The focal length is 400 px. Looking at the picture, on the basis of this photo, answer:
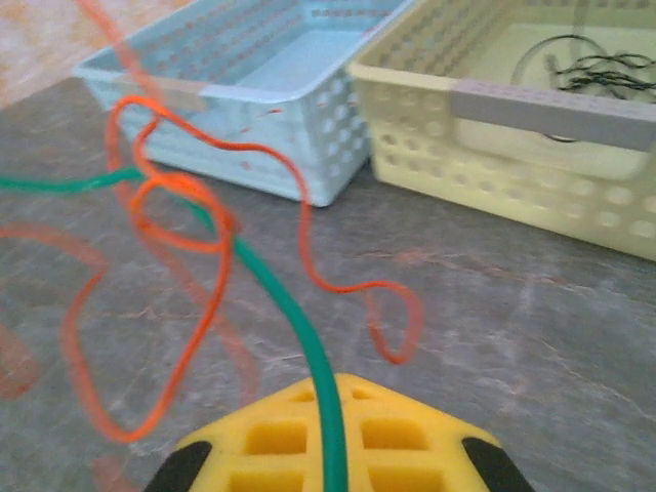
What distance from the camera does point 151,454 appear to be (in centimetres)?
17.2

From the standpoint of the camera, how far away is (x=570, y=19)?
1.193 ft

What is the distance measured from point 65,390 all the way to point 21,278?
11.0 cm

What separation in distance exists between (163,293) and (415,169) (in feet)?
0.54

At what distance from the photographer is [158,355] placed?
8.12 inches

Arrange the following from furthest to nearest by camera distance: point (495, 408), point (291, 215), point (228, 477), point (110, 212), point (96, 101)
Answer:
point (96, 101) → point (110, 212) → point (291, 215) → point (495, 408) → point (228, 477)

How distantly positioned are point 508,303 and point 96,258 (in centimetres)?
25.4

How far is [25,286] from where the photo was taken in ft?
0.85

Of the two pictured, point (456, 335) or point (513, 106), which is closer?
point (513, 106)

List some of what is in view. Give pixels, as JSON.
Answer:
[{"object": "green cable", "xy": [290, 313]}]

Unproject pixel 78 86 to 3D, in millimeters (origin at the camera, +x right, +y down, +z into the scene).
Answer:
(-317, -195, 495)

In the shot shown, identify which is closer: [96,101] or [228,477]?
[228,477]

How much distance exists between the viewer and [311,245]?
0.24 metres

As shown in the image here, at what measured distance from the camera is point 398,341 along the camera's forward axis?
18.9 cm

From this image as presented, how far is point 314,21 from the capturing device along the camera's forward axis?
1.523ft

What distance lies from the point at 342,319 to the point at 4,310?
21.6 cm

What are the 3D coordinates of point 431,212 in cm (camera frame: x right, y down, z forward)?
(6.0, -1.8, 24.2)

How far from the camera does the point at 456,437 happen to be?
0.209 ft
